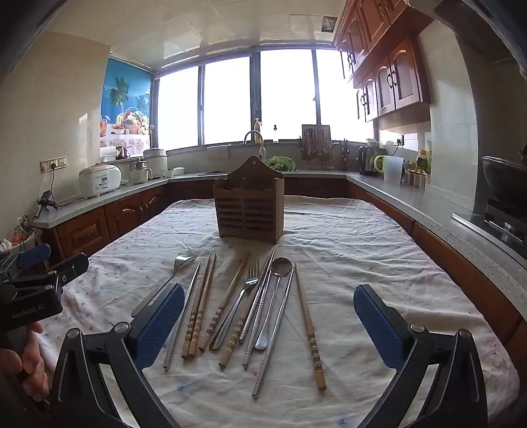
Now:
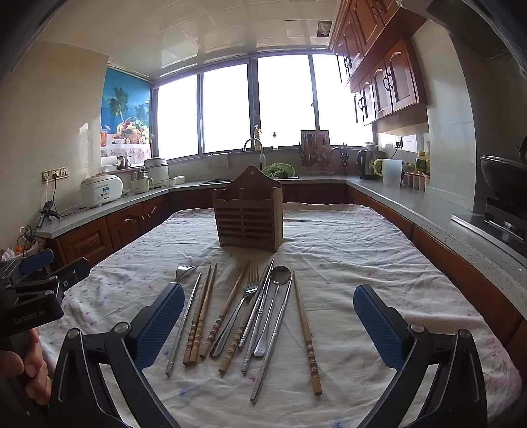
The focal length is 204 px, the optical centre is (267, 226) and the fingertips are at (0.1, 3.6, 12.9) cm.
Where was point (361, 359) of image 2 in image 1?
[365, 353]
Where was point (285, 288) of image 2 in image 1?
[287, 280]
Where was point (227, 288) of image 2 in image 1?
[227, 279]
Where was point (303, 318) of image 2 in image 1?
[306, 311]
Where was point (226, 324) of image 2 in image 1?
[226, 316]
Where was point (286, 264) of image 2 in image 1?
[287, 256]
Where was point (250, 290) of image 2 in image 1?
[250, 281]
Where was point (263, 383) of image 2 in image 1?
[265, 378]
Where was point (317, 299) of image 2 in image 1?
[319, 292]
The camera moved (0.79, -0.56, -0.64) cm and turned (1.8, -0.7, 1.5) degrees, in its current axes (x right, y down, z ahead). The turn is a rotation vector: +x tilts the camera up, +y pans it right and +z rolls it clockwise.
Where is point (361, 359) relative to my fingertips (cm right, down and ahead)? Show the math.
Match in image 1: (365, 353)
Lens distortion: too large to triangulate
Estimated depth ≈ 16.3 cm
Right of the camera ≈ 9.8 cm
Down from the camera ≈ 14.0 cm
Offset = (right, down, depth) − fingertips = (9.8, 14.0, 16.3) − (0.1, 3.6, 12.9) = (9.7, 10.4, 3.4) cm
Between the fingers? no
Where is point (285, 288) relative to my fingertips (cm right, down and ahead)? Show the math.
Match in image 1: (287, 280)
Lens distortion: small
With the camera's turn undone = (287, 280) rotated by (-1.8, 0.7, -1.5) degrees = (291, 286)
Parallax in x = 291 − 285 = 6 px, too small to triangulate
Estimated depth ≈ 31.1 cm
Right of the camera ≈ 2.9 cm
Down from the camera ≈ 9.9 cm
Offset = (right, down, depth) − fingertips = (2.9, 9.9, 31.1) − (0.1, 3.6, 12.9) = (2.8, 6.3, 18.2) cm
Between the fingers? no
